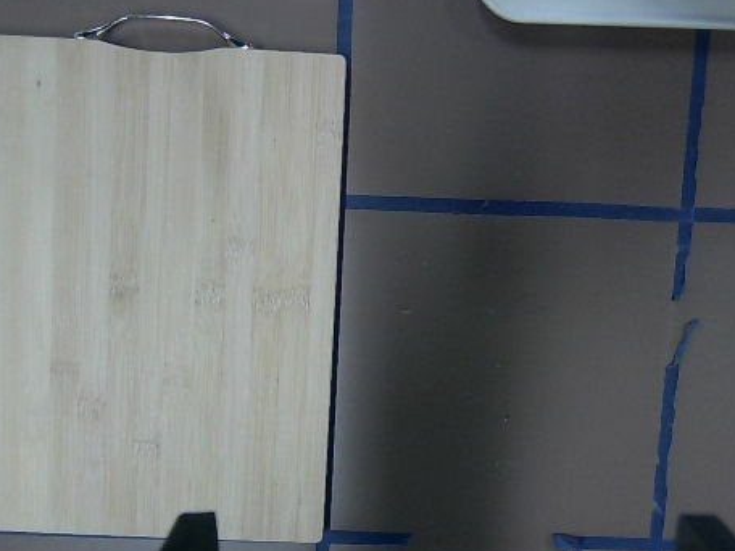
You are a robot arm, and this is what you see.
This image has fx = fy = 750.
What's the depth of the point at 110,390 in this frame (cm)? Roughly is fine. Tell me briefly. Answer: Looks like 51 cm.
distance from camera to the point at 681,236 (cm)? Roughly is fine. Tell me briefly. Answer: Approximately 51 cm.
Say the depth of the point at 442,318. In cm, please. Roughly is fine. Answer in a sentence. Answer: It's 52 cm away.
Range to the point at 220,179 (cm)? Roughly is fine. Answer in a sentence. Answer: The point at 220,179 sits about 50 cm away.
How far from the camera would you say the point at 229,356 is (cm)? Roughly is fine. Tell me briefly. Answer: Estimated at 51 cm.
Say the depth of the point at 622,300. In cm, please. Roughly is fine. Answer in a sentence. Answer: It's about 52 cm away.
